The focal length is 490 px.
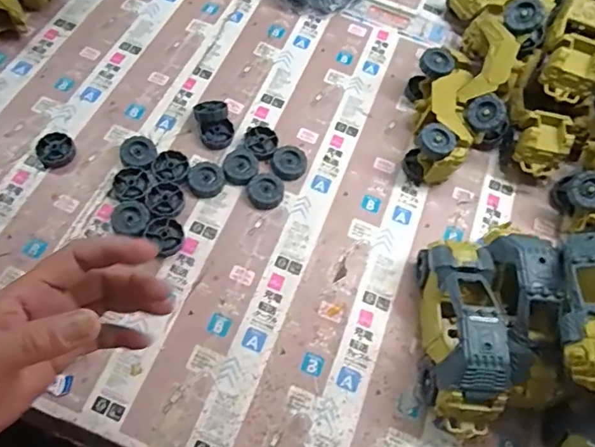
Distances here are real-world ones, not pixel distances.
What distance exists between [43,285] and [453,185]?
0.443 meters

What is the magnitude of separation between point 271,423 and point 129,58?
46.2 cm

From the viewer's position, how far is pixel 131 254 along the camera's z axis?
30.0 cm

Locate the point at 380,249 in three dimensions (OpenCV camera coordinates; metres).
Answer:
(0.088, 0.027, 0.524)

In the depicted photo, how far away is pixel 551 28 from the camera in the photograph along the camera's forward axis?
606 mm

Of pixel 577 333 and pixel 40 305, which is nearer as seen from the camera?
pixel 40 305

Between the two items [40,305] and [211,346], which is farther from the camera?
[211,346]

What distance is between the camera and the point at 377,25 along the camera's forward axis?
677mm

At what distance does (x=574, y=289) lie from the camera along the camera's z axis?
0.410 m

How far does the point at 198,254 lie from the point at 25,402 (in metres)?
0.222

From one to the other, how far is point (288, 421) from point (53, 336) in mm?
244

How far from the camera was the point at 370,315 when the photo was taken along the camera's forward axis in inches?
19.21

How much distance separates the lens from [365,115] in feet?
1.998

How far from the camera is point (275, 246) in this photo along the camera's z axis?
50.8 centimetres

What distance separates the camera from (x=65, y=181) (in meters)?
0.518

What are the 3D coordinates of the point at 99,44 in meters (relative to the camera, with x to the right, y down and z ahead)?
(-0.249, -0.225, 0.616)

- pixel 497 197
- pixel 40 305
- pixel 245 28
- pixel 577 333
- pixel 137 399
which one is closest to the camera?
pixel 40 305

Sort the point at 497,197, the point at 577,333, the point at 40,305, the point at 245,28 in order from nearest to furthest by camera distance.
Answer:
the point at 40,305
the point at 577,333
the point at 497,197
the point at 245,28

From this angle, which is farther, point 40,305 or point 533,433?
point 533,433

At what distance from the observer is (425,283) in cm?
47.7

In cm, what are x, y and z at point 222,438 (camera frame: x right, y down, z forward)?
(-6.5, 18.7, 42.0)

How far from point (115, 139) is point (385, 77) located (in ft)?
1.118

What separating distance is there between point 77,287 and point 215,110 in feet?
0.976
